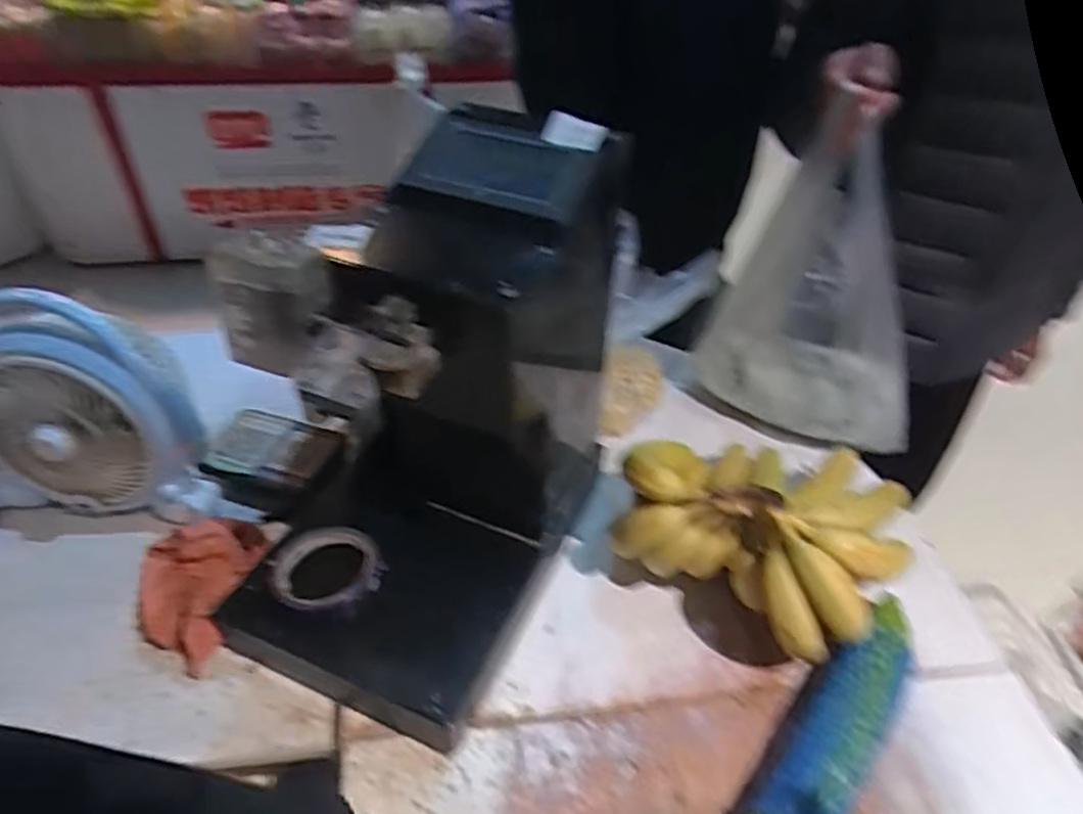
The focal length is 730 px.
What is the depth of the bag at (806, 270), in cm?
78.5
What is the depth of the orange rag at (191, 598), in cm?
71.0
